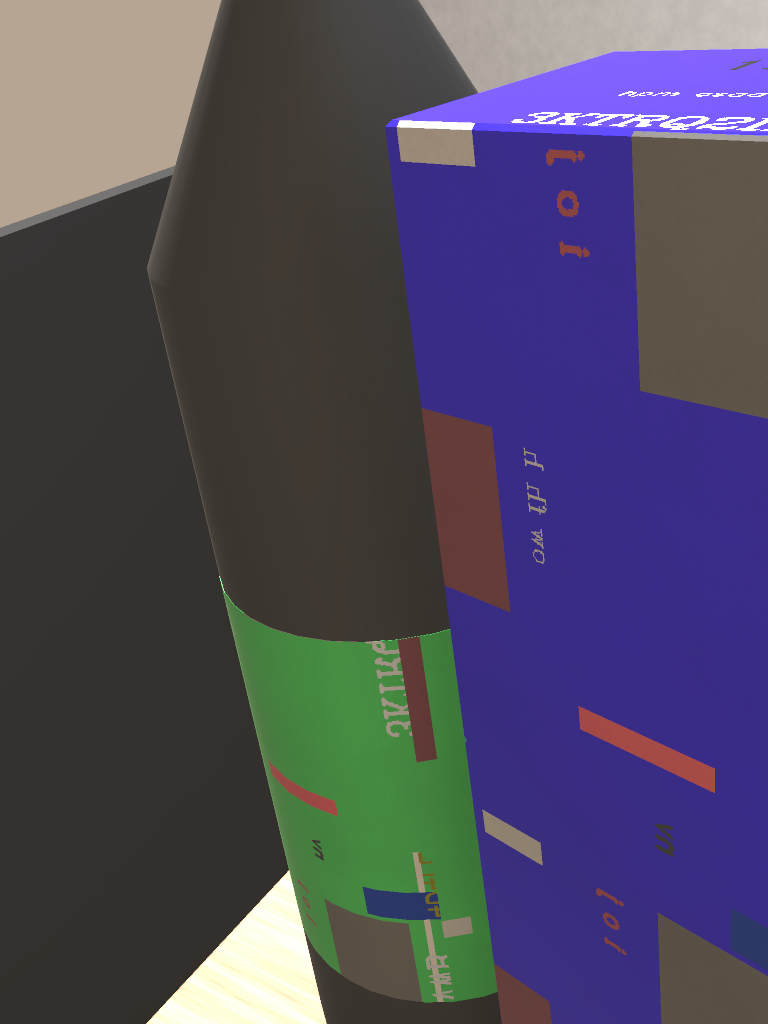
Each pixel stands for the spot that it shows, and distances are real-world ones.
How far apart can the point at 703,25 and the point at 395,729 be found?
4091mm

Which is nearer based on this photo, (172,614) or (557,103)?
(557,103)

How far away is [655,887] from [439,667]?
0.070 m

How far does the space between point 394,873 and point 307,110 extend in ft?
0.581

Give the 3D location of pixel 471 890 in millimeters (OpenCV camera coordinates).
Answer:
(22, 93, 283)

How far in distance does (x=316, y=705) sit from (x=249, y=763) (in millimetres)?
658

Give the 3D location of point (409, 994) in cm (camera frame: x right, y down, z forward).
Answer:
(0.7, 12.7, 30.1)

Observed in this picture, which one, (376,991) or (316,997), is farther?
(316,997)

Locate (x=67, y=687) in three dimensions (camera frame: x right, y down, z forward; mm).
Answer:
(-201, 111, 729)

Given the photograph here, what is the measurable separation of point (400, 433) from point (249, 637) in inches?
2.80

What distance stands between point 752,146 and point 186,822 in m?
0.788

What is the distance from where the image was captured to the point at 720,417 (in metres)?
0.148

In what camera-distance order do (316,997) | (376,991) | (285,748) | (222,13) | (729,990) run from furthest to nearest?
(316,997)
(376,991)
(285,748)
(222,13)
(729,990)

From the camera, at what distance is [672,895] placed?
0.197 m

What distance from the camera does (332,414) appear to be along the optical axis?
223 millimetres

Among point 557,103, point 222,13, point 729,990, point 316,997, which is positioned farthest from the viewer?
point 316,997

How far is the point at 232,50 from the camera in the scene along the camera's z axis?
0.714 feet

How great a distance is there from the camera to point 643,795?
19.2cm

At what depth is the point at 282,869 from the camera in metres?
0.956

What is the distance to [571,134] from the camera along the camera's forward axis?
0.481ft

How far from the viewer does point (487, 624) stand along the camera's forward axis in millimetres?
203

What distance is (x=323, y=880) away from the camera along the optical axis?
29.5 centimetres
